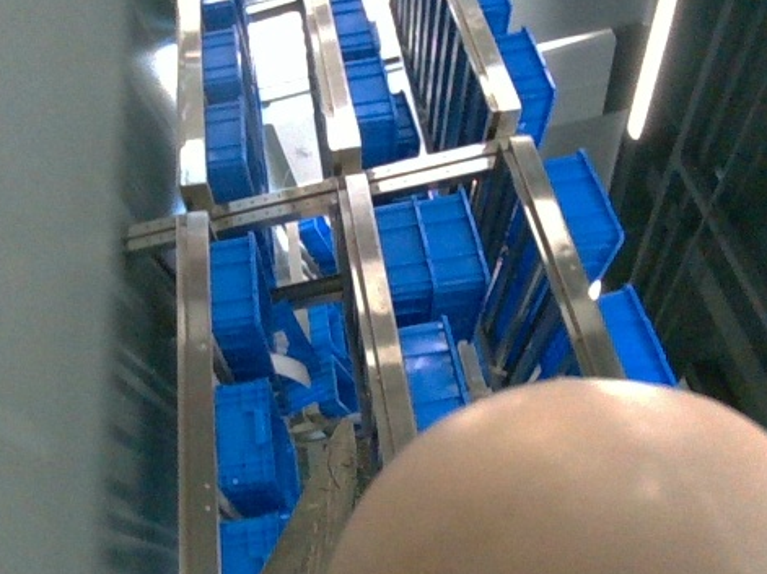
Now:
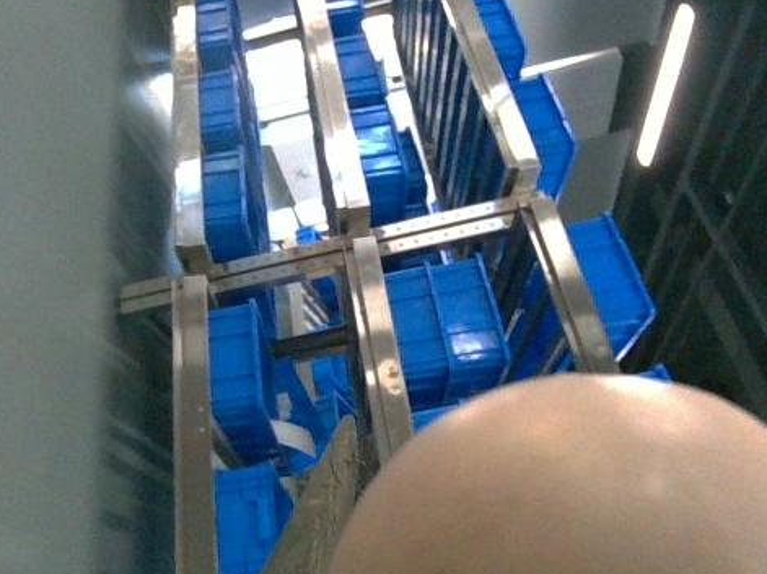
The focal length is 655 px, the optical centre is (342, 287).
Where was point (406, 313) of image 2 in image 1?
[394, 241]
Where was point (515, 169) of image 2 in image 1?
[497, 113]
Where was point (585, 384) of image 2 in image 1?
on the gripper
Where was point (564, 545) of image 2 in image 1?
on the gripper
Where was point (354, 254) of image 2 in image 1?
[346, 193]
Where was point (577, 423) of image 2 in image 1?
on the gripper
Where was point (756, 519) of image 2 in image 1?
on the gripper
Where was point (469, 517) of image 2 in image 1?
on the gripper
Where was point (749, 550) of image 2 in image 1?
on the gripper
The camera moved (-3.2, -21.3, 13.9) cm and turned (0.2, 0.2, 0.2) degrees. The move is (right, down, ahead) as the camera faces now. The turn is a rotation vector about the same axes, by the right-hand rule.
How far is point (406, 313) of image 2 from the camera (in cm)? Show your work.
In image 1: (394, 241)
Lens distortion: small
Corrected for the turn = (394, 241) rotated by (-0.2, -0.2, -0.2) degrees = (392, 243)
Shift in y = 243 - 313 = -70 px
Pixels from centre = 243 - 287 = -44 px
Depth = (focal length * move down - pixels from centre * move ahead) / shift = (655 * (-21.3) - (-44) * 13.9) / (-70) = (-13951.5 - (-611.6)) / (-70) = -13339.9 / (-70) = 190.6 cm
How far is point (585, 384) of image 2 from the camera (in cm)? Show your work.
In image 1: it moves with the camera, so can't triangulate
Estimated depth ≈ 8.5 cm
